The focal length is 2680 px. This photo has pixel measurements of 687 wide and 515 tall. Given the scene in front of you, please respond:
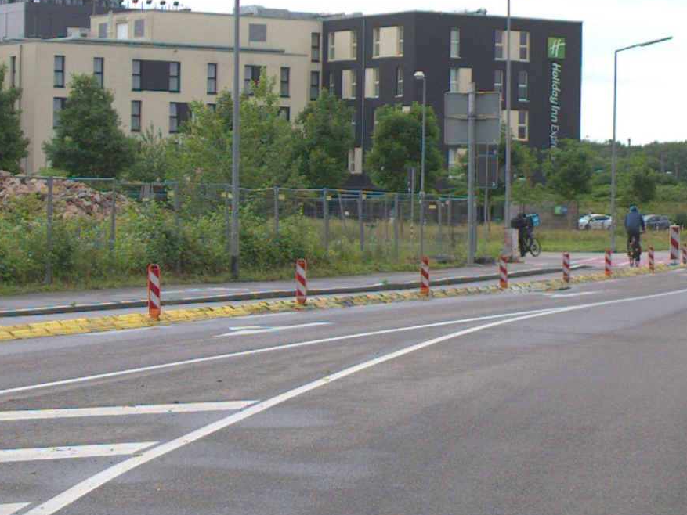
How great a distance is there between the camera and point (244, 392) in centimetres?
2083

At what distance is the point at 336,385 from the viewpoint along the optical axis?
72.4 feet

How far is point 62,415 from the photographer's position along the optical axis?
59.6 ft

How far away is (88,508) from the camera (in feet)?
42.7

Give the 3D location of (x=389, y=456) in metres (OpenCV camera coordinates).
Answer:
(0.28, 1.20, 16.34)

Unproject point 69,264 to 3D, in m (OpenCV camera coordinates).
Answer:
(-4.76, 0.11, 46.58)

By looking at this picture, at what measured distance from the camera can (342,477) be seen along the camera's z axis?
1495 cm

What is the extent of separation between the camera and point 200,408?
19099 mm

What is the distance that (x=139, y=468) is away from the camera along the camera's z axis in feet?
49.0

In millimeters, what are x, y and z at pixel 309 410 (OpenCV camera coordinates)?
(-244, 1080, 19104)

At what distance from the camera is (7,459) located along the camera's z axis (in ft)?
49.5

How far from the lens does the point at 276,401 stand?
2015 centimetres
